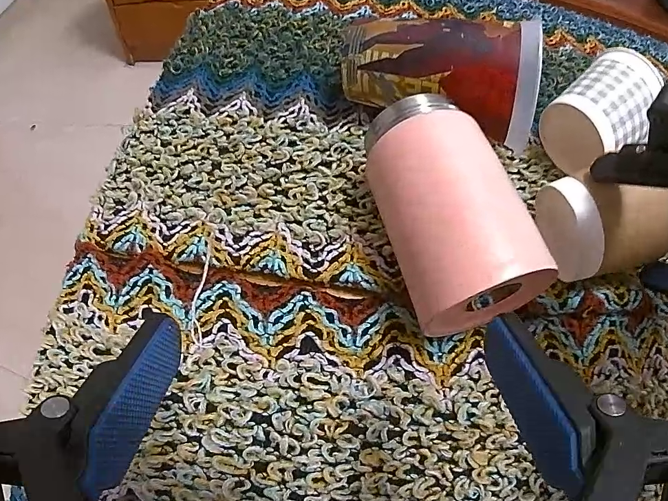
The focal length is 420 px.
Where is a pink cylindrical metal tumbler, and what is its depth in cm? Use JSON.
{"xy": [473, 257], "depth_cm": 15.1}
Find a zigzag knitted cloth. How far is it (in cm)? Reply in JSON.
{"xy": [332, 468], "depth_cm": 16.1}
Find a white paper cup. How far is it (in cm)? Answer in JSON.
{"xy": [600, 114], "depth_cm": 20.6}
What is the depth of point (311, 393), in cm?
17.8
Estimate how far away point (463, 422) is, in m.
0.170
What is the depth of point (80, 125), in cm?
115.6
